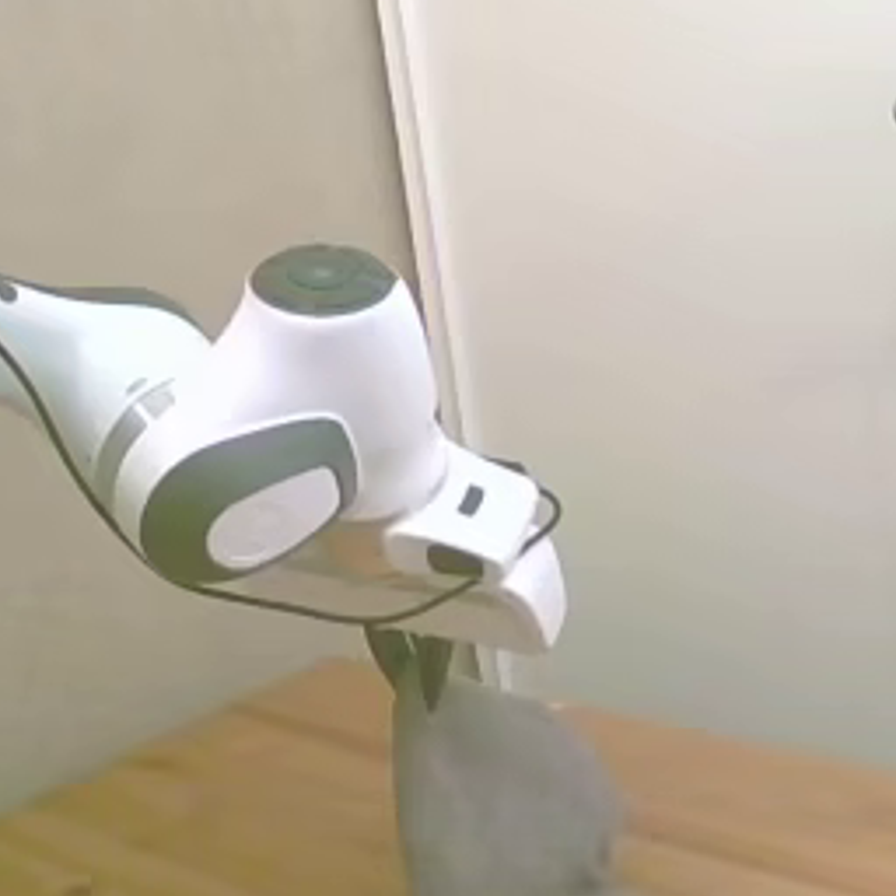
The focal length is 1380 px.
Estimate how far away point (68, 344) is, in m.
0.686
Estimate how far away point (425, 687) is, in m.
0.881
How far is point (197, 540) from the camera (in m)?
0.639
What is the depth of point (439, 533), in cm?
73.7
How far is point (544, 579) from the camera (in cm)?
77.6
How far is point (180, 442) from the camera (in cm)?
63.4
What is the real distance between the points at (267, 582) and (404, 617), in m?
0.088
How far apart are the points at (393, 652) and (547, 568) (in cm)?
13.9
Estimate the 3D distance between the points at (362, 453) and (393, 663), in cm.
22.2
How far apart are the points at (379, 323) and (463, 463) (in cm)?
13.3
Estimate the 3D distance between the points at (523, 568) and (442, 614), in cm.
7.1
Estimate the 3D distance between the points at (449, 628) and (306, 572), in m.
0.092
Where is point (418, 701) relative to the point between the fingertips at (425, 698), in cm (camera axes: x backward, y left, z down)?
1.2, 0.4, 0.1
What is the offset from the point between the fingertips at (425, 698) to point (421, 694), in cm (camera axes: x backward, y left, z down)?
2.1, 0.1, -0.5
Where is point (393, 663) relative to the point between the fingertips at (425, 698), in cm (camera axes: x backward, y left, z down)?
3.7, 1.7, -2.7
